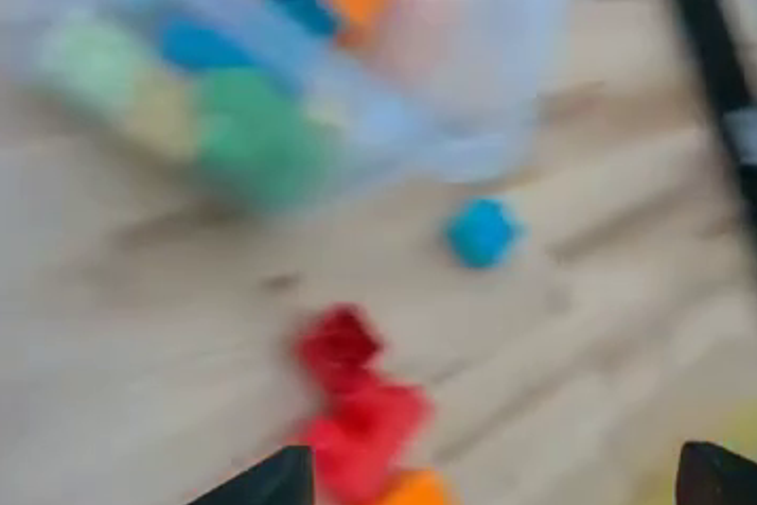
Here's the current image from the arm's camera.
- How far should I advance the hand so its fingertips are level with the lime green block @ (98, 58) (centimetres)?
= 23.4
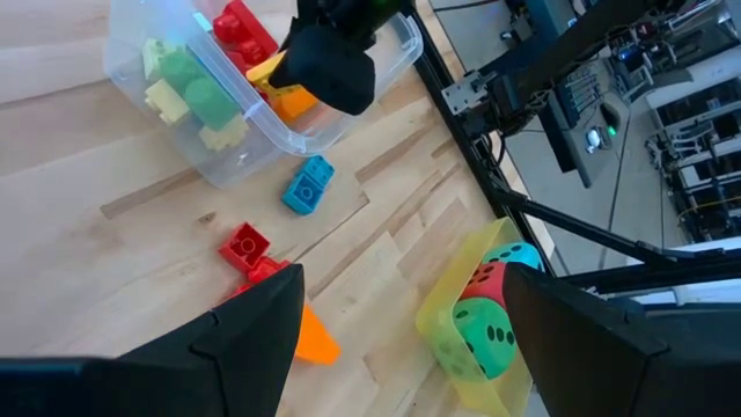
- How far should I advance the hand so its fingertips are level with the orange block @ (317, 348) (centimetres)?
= 18.8
